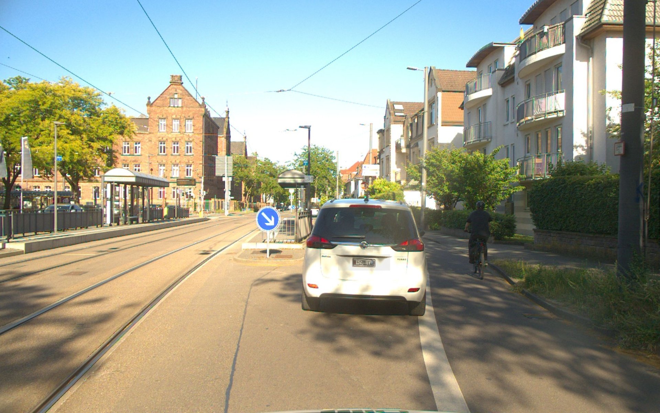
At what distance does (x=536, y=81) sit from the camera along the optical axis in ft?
94.8

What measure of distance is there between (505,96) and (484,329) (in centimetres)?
2954

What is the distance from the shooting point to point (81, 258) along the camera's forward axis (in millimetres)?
15768

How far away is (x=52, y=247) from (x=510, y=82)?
2616 centimetres

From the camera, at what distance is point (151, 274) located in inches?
484

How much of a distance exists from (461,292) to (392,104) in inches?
2373

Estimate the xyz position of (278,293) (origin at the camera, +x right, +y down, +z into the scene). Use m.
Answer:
(-1.00, 1.50, 9.67)

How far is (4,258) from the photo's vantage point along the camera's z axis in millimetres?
15658

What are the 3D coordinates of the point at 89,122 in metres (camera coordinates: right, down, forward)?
(-25.34, -7.93, 57.18)

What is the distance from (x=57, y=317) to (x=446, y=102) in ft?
149

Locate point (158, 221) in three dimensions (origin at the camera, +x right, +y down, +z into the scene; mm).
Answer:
(-12478, 1249, 39084)

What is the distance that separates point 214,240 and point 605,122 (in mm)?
17521

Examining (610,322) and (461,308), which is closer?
(610,322)

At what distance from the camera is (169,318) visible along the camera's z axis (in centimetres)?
761

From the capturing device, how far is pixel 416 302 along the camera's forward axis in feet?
25.8

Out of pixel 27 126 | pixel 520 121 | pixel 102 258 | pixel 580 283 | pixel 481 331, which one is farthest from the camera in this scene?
pixel 27 126

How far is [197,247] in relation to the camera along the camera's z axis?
20.0 meters

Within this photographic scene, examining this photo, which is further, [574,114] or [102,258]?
[574,114]

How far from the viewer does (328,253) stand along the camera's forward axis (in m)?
7.58

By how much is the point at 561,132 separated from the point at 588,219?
1136 cm

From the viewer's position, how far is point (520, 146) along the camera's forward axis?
30.7 m

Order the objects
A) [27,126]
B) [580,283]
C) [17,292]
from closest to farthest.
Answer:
[580,283] < [17,292] < [27,126]
